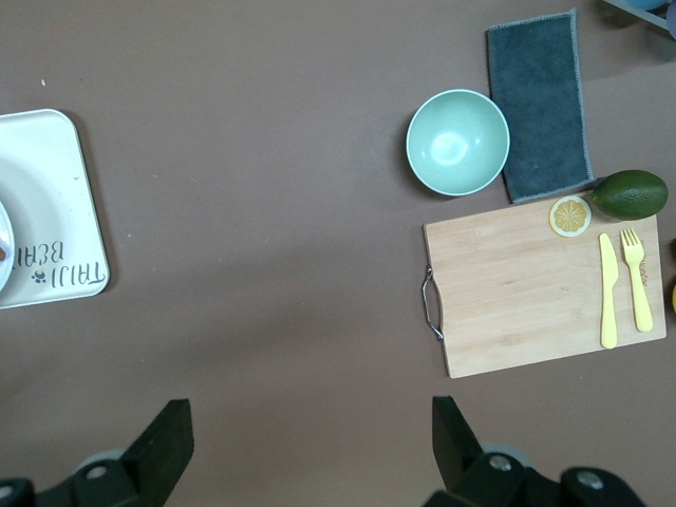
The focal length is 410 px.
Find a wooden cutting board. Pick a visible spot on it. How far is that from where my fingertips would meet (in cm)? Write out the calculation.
Where the fingertips would meet: at (313, 403), depth ≈ 16.4 cm
Wooden cutting board: at (527, 290), depth ≈ 59.1 cm
Forward = object depth - fingertip depth = 59.1 - 16.4 = 42.7 cm
Right of the fingertips ≈ 28.3 cm
Down from the fingertips ≈ -0.8 cm
Straight-line distance = √(forward² + right² + down²) = √(42.7² + 28.3² + (-0.8)²) = 51.2 cm
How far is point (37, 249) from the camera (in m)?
0.59
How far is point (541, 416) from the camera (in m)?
0.63
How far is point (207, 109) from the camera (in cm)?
56.5
